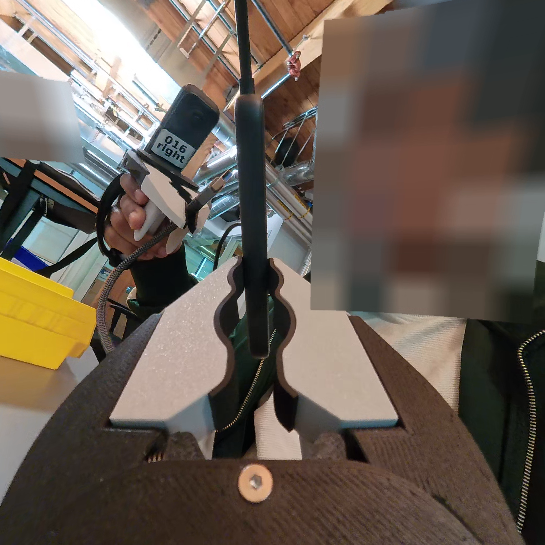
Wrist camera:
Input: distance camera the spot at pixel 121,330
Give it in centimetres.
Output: 205.4 centimeters.
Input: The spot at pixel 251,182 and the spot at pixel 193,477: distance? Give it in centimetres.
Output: 9.9 centimeters.
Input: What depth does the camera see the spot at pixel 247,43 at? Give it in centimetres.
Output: 10.9 centimeters.
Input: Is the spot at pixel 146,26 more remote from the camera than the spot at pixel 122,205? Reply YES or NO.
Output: YES.
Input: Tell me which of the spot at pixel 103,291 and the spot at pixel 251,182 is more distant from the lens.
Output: The spot at pixel 103,291.
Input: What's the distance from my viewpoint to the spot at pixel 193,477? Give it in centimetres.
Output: 4.8 centimeters.
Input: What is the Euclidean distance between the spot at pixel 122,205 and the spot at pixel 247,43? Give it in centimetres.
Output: 21.4 centimeters.
